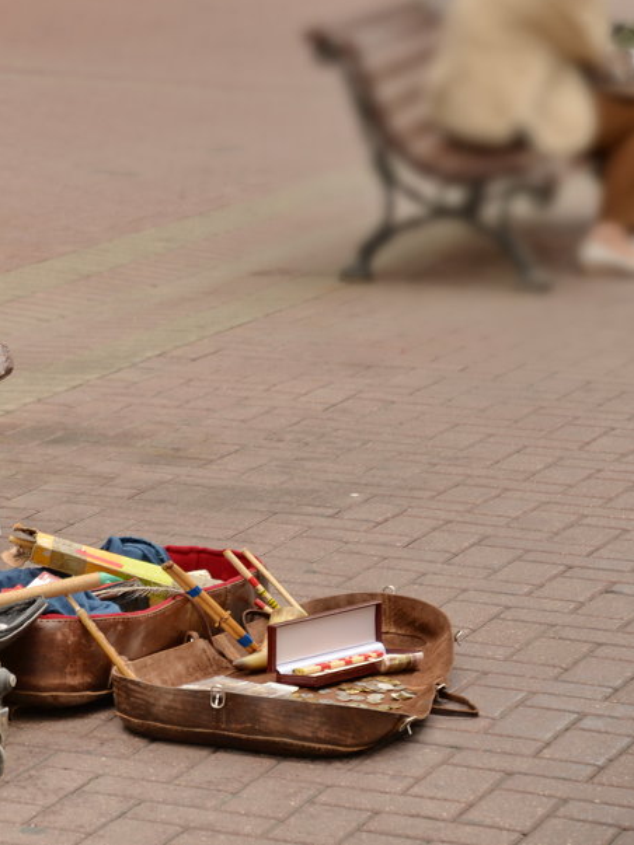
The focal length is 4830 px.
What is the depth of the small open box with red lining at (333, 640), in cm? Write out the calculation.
Edges: (267, 660), (381, 637)
True span ≈ 21.0 cm
Span in pixels = sqrt((381 - 267)^2 + (660 - 637)^2) = 116 px
Distance = focal length * true span / span in pixels = 4830 * 21.0 / 116 = 874.4 cm
